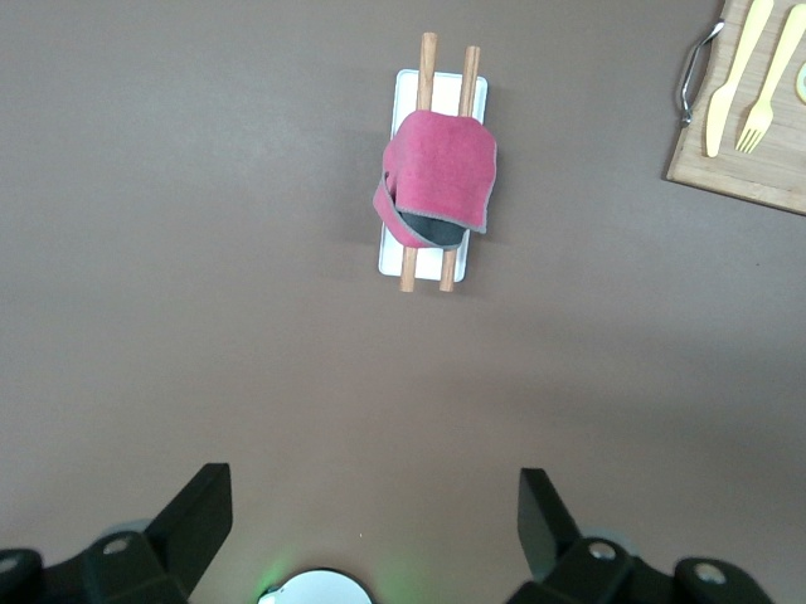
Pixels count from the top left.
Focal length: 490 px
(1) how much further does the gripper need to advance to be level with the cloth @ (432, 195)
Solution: Roughly 31.5 centimetres.
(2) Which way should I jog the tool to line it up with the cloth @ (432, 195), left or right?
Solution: Right.
